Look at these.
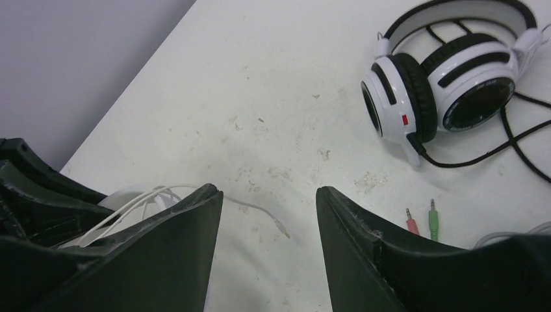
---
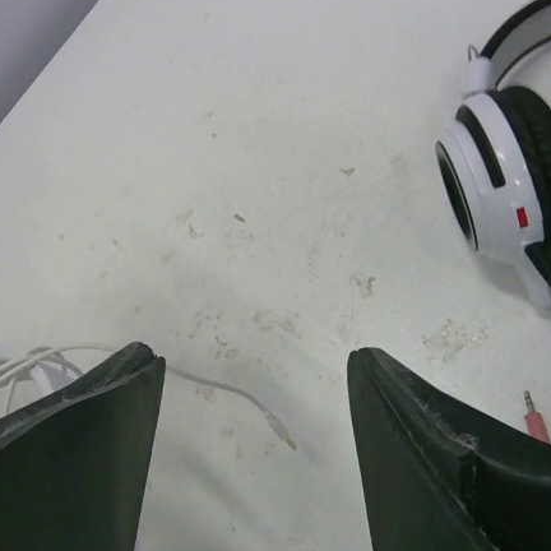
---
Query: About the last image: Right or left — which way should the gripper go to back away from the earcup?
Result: Left.
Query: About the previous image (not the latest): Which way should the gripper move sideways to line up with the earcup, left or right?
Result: Right.
